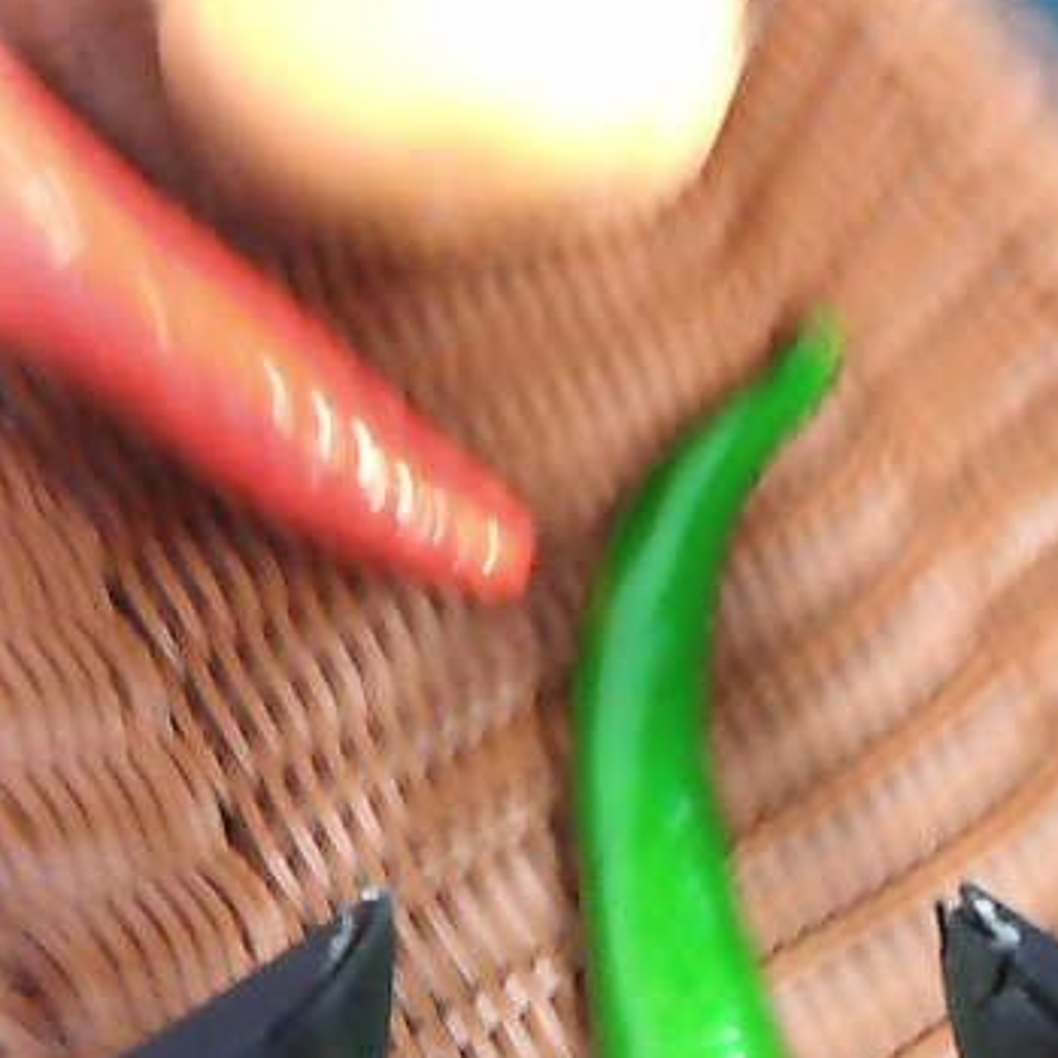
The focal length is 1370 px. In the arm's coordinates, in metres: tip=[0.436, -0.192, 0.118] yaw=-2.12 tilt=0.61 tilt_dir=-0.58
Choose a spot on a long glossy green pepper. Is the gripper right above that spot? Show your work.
Long glossy green pepper: pixel (683, 935)
Spot straight below the gripper: (666, 962)
Offset right in the picture ≈ 0.003 m
Offset up in the picture ≈ 0.004 m
Picture right, in the arm's axes = (cos(yaw), sin(yaw)) = (cos(-2.12), sin(-2.12)) = (-0.522, -0.853)
Picture up, in the arm's axes = (-sin(yaw), cos(yaw)) = (0.853, -0.522)
Move = offset right * picture right + offset up * picture up = 0.003 * (-0.522, -0.853) + 0.004 * (0.853, -0.522) = (0.002, -0.005) m
Goal = tip + move = (0.436, -0.192) + (0.002, -0.005) = (0.438, -0.197) m
Distance to move = sqrt(0.002^2 + (-0.005)^2) = 0.005 m
Lined up (within 0.02 m)? 0.005 < 0.02, so yes
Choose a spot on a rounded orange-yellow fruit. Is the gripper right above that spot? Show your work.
Rounded orange-yellow fruit: pixel (456, 56)
Spot straight below the gripper: (666, 962)
Offset right in the picture ≈ -0.031 m
Offset up in the picture ≈ 0.131 m
Picture right, in the arm's axes = (cos(yaw), sin(yaw)) = (cos(-2.12), sin(-2.12)) = (-0.522, -0.853)
Picture up, in the arm's axes = (-sin(yaw), cos(yaw)) = (0.853, -0.522)
Move = offset right * picture right + offset up * picture up = -0.031 * (-0.522, -0.853) + 0.131 * (0.853, -0.522) = (0.128, -0.042) m
Goal = tip + move = (0.436, -0.192) + (0.128, -0.042) = (0.564, -0.234) m
Distance to move = sqrt(0.128^2 + (-0.042)^2) = 0.135 m
Lined up (within 0.02 m)? 0.135 >= 0.02, so no
